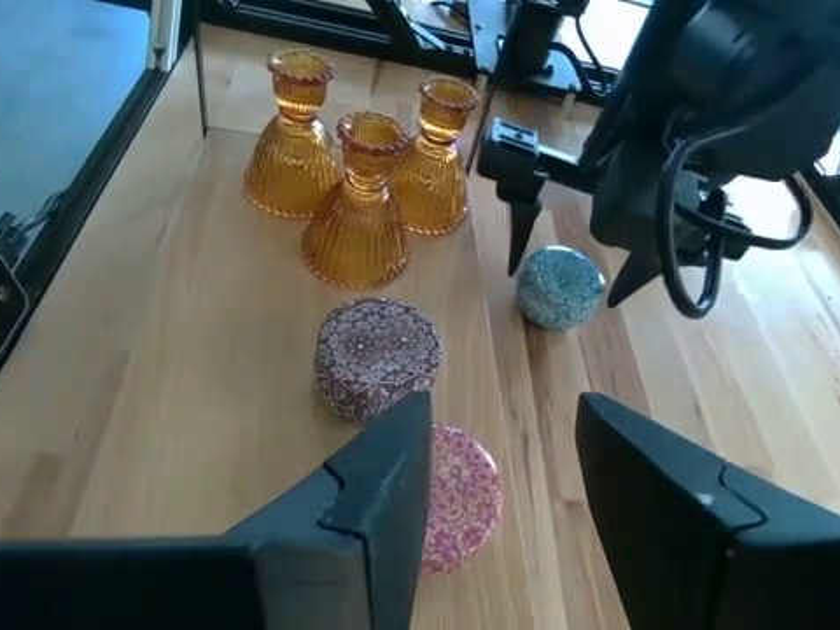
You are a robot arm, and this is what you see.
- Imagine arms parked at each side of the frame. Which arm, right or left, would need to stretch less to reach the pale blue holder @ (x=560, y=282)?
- right
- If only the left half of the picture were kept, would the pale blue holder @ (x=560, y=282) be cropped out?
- yes
